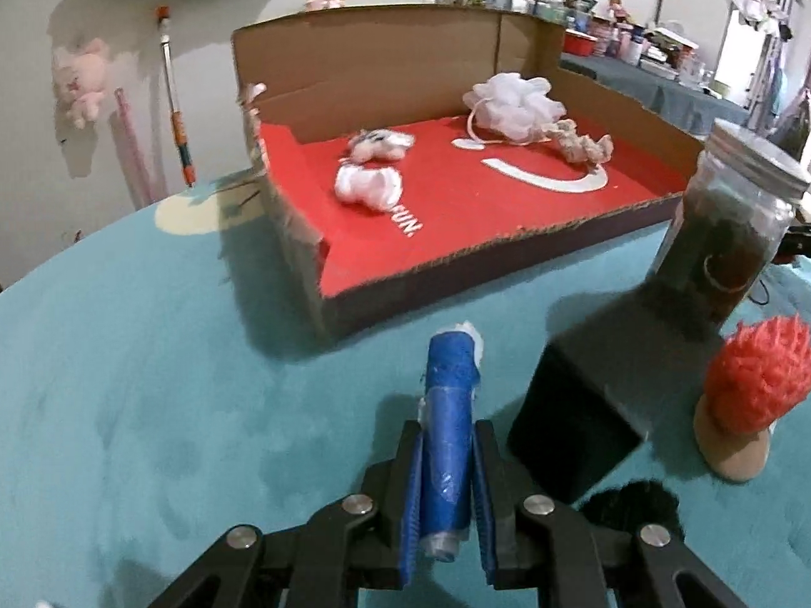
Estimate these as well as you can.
1. For a robot that picked up the blue roll, which way would it carry it to reach the red spiky ball, left or right in the frame?
right
2. Direction in the image for moving the blue roll to the open cardboard box @ (x=383, y=58)? Answer up or down.
up
3. Which side of the image would the open cardboard box @ (x=383, y=58) move toward on its way to the black block @ (x=589, y=402), the left or the right?
right
4. Is the blue roll at a larger or smaller distance from the camera than the open cardboard box @ (x=383, y=58)? Say farther or closer.
closer
5. Imagine the robot picked up the black block @ (x=589, y=402) and placed it at the open cardboard box @ (x=383, y=58). Would it have moved the object closer to the camera or farther from the camera?
farther
6. Judging by the image, which way, down or up, should the red spiky ball go to reach the open cardboard box @ (x=383, y=58)?
up
7. In the image, is the black block @ (x=589, y=402) up or down from the open cardboard box @ (x=383, y=58)?
down
